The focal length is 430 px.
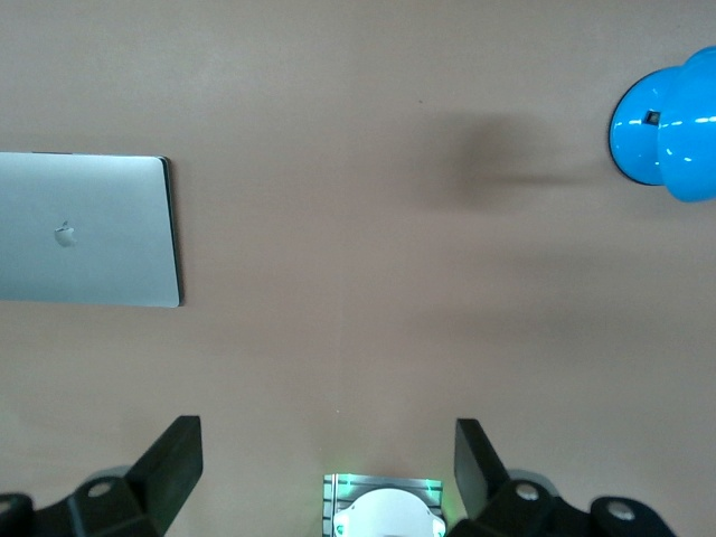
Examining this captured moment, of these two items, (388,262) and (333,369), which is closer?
(388,262)

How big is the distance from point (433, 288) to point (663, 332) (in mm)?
343

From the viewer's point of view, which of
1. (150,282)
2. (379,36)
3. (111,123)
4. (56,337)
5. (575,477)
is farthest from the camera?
(575,477)

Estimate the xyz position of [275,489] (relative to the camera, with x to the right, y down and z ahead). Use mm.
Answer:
(-143, 369, 723)

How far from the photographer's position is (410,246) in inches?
23.43

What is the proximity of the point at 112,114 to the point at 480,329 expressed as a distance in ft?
1.893

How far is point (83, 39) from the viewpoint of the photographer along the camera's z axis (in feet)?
1.742

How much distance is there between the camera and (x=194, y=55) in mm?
533

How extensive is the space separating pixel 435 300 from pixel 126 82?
497 millimetres

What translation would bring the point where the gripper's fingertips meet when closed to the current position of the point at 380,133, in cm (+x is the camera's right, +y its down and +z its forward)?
(3.7, -23.4, 39.0)

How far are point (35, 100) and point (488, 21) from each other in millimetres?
579

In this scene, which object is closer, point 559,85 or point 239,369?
point 559,85

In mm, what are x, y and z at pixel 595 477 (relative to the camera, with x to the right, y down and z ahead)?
(381, 336, 696)

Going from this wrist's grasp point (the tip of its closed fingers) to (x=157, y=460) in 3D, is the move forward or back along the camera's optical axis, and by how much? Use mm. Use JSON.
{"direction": "back", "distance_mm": 44}

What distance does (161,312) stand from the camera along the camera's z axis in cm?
63.4

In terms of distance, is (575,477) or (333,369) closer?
(333,369)

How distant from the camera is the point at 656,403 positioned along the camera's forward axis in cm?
65.5

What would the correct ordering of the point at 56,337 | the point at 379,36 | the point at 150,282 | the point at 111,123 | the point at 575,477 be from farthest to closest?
1. the point at 575,477
2. the point at 56,337
3. the point at 150,282
4. the point at 111,123
5. the point at 379,36

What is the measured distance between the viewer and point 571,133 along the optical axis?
0.547 m

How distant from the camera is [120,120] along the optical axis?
0.557m

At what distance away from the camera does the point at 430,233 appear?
58.9cm

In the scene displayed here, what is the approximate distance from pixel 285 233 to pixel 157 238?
7.00 inches

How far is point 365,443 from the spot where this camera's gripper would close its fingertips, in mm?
570

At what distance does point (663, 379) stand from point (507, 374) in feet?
0.771

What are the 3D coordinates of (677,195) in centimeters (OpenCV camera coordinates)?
(25.1, -5.9, 33.9)

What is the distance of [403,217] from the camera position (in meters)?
0.584

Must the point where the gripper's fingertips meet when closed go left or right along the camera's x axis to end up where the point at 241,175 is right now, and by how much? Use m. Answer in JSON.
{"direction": "left", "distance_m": 0.148}
